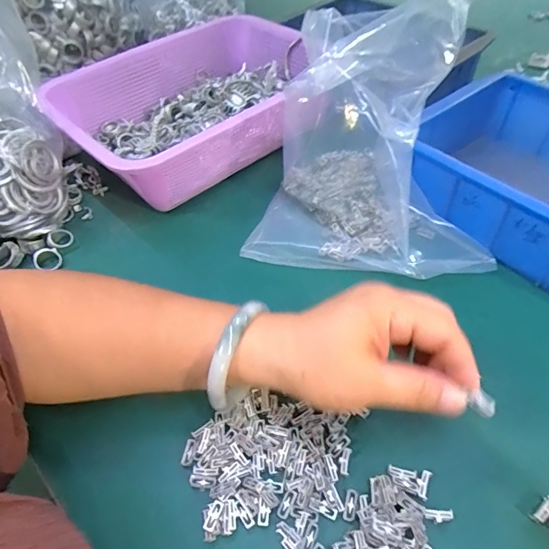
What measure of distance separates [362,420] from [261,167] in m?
0.305

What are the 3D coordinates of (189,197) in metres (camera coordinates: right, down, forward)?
(-0.088, -0.080, 0.431)

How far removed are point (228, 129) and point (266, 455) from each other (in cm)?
28.0

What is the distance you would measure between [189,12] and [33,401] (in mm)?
522

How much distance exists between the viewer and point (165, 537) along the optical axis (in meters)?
0.238

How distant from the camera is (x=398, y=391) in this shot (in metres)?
0.213

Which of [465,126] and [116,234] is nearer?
[116,234]

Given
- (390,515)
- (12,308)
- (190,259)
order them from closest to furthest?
(390,515), (12,308), (190,259)

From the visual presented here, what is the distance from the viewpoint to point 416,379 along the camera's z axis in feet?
0.697

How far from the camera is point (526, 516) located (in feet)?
0.776

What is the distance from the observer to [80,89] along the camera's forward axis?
463 mm

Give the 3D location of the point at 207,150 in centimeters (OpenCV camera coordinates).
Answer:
(-6.2, -11.4, 38.5)

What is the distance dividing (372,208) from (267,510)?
26.8 centimetres

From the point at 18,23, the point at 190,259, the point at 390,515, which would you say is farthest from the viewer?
the point at 18,23

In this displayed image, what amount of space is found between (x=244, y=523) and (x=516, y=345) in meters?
0.229

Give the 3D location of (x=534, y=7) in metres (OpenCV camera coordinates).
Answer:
(0.426, -0.437, 0.695)

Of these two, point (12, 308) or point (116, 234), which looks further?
point (116, 234)

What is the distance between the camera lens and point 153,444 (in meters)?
0.274

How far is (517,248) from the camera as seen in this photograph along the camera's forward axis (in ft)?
1.116

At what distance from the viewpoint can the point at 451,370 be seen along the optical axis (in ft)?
0.712

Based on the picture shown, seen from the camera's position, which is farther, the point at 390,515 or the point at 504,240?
the point at 504,240

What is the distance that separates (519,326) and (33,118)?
1.548 ft

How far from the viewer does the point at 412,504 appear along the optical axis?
0.230 metres
